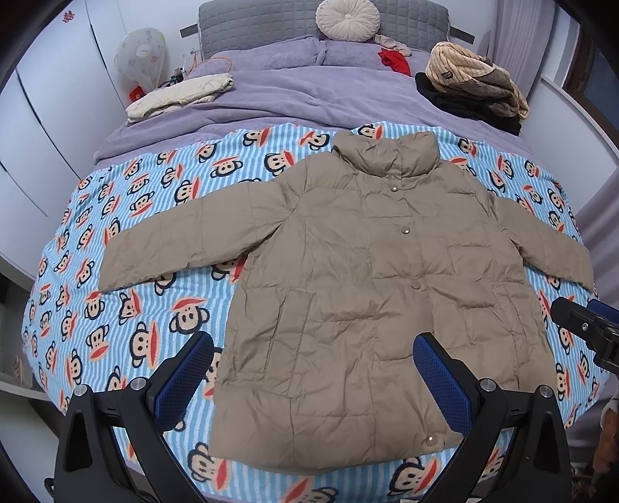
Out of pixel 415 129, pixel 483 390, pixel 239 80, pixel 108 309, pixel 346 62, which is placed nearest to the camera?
pixel 483 390

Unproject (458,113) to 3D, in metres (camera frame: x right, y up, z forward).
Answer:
(0.507, 0.524, 0.589)

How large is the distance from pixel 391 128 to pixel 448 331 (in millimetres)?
504

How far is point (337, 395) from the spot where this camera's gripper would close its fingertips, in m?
0.184

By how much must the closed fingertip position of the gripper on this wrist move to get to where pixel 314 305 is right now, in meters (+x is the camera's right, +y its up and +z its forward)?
(0.004, -0.022, 0.195)

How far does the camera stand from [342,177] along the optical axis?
0.428 meters

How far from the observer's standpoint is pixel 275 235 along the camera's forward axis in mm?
385

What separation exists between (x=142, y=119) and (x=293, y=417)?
1.044m

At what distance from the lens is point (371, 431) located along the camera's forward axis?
0.230 m

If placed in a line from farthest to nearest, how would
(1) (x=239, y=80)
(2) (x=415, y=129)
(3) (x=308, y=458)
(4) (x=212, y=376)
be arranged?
(1) (x=239, y=80) → (2) (x=415, y=129) → (4) (x=212, y=376) → (3) (x=308, y=458)

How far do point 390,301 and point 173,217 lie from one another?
42.2 centimetres

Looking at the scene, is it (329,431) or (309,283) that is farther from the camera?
(309,283)

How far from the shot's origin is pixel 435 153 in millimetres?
416

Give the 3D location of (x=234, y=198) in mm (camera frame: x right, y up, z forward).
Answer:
(-146, 125, 422)

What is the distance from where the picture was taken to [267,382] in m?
0.279

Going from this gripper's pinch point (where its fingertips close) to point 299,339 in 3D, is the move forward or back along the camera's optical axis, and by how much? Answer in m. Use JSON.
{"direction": "forward", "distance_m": 0.176}

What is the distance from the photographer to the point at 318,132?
0.541m

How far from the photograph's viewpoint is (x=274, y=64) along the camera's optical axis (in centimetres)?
88.6

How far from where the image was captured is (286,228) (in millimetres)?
388

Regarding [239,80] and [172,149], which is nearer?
[172,149]

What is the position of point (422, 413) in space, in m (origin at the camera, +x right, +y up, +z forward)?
(0.137, -0.184, 0.230)

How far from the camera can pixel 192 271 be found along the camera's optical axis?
1.266 ft

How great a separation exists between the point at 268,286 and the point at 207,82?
0.839 meters

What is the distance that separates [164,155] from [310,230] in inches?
20.69

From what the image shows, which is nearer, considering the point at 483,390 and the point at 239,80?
the point at 483,390

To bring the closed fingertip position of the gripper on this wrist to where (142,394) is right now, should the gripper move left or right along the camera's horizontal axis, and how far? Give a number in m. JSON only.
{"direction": "left", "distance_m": 0.060}

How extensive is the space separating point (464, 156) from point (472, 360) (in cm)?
50.0
